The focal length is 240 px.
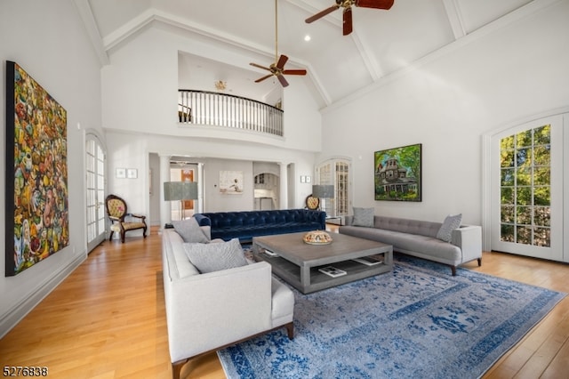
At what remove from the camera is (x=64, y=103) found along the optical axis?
3.31 meters

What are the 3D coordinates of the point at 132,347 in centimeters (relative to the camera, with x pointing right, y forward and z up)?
(-113, 178, -117)

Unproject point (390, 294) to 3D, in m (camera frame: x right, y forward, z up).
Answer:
(1.15, 2.60, -1.14)

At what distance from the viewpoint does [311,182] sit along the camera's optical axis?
916cm

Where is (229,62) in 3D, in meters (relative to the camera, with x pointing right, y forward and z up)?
(-1.58, 6.93, 3.67)

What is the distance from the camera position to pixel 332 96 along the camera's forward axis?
7.96m

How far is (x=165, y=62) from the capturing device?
611cm

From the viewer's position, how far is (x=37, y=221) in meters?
2.39

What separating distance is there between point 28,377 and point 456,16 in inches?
283

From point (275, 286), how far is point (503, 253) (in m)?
4.63

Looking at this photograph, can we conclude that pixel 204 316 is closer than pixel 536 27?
Yes

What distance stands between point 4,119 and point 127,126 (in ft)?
13.5

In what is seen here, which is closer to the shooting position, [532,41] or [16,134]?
[16,134]

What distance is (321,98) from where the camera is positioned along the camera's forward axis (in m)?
8.35

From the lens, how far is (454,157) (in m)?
4.91

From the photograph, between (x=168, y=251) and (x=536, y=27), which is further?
(x=536, y=27)

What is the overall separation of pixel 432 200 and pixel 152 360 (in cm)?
562

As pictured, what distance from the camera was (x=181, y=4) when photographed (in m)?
5.35

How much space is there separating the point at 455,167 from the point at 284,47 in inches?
214

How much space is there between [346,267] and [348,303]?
83cm

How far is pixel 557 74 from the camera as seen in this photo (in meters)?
3.63

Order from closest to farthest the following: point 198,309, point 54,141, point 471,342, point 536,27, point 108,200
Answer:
1. point 198,309
2. point 471,342
3. point 54,141
4. point 536,27
5. point 108,200

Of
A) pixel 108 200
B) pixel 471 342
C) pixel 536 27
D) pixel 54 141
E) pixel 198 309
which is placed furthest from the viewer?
pixel 108 200
